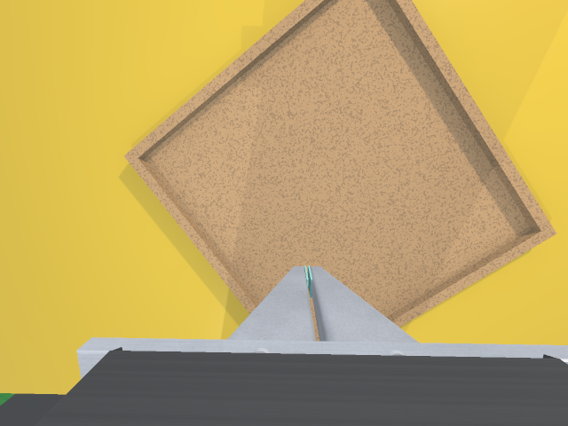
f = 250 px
Q: Find out if the spot at (80, 204) is farther than 10 cm from the camera
A: Yes
Q: Along the viewing direction, how far away is the spot at (217, 101)?
A: 18.0 cm, roughly.
Q: Checking: how far is the spot at (211, 3) from my camera right now?
A: It's 17.2 cm away.
Q: Does the tray at (343, 164) appear closer to the camera than the spot at (65, 391) in this picture?
A: Yes
Q: Distance of the tray at (343, 164) relative to the spot at (139, 197)?
A: Somewhere around 16.1 cm.
